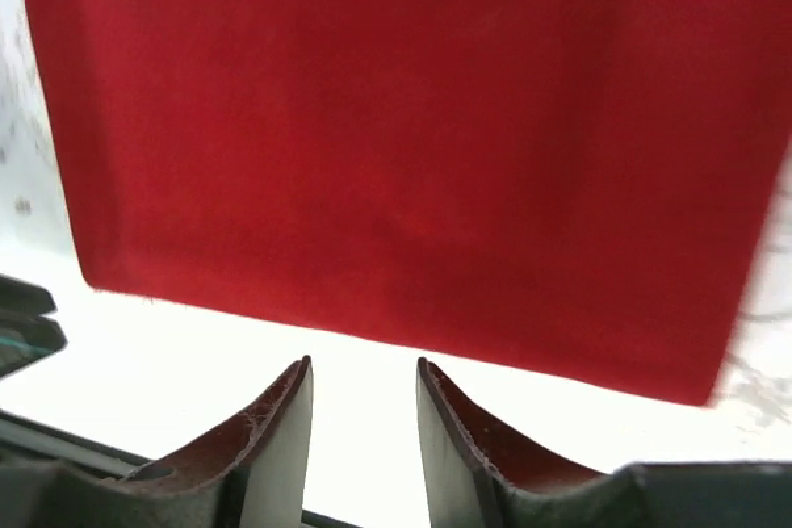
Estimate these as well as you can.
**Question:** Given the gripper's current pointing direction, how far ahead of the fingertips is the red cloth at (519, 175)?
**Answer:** 4.9 cm

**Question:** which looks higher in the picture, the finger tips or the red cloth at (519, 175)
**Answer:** the red cloth at (519, 175)

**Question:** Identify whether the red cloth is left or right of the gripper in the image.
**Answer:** right

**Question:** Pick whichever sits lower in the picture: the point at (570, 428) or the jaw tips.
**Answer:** the point at (570, 428)

